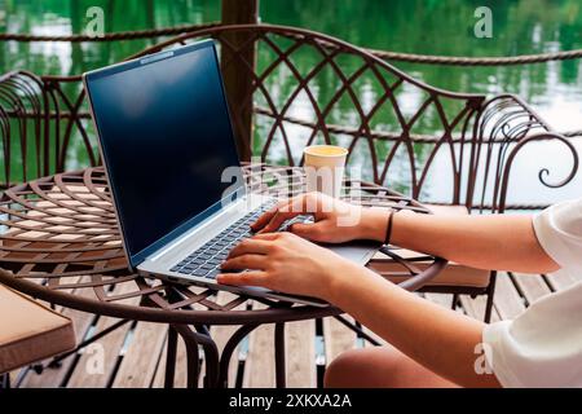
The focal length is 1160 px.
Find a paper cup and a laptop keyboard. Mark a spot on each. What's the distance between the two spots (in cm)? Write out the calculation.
Paper cup: at (325, 168), depth ≈ 189.5 cm
Laptop keyboard: at (219, 247), depth ≈ 171.6 cm
Offset across the image ≈ 20.2 cm
Depth offset = 189.5 − 171.6 = 17.9 cm
Total distance = √(offset across the image² + depth offset²) = √(20.2² + 17.9²) = 27.0 cm
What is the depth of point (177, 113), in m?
1.76
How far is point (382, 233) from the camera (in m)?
1.75
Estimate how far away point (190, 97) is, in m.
1.80
